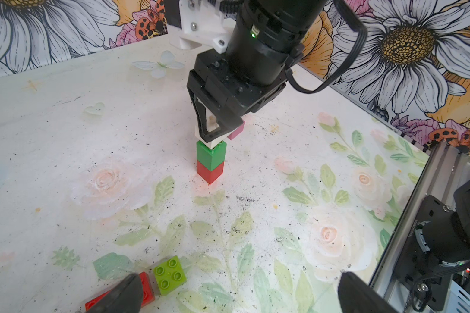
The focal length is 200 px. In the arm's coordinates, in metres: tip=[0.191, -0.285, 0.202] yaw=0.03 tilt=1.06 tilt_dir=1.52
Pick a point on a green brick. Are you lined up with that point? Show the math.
Green brick: pixel (212, 157)
Going straight down, the gripper lands at: (220, 303)
Offset right in the picture ~ -0.026 m
Offset up in the picture ~ 0.166 m
Picture right, in the arm's axes = (cos(yaw), sin(yaw)) = (cos(0.03), sin(0.03)) = (1.000, 0.030)
Picture up, in the arm's axes = (-sin(yaw), cos(yaw)) = (-0.030, 1.000)
Move = offset right * picture right + offset up * picture up = -0.026 * (1.000, 0.030) + 0.166 * (-0.030, 1.000) = (-0.031, 0.165) m
Target = tip + move = (0.191, -0.285) + (-0.031, 0.165) = (0.160, -0.120) m
Distance to move = sqrt((-0.031)**2 + 0.165**2) = 0.168 m
Lined up (within 0.02 m)? 0.168 >= 0.02, so no
